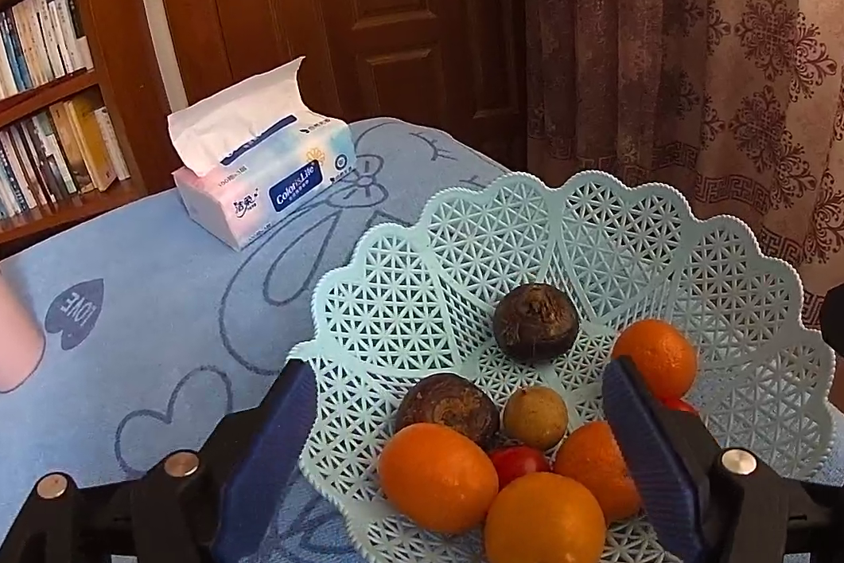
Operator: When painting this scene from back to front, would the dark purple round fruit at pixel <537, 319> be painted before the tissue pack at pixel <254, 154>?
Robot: no
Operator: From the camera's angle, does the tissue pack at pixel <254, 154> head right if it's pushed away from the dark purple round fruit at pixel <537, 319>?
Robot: no
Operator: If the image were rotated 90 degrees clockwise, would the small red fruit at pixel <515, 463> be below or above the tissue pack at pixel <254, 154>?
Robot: below
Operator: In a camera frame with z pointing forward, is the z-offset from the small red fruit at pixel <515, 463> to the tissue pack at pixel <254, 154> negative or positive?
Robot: positive
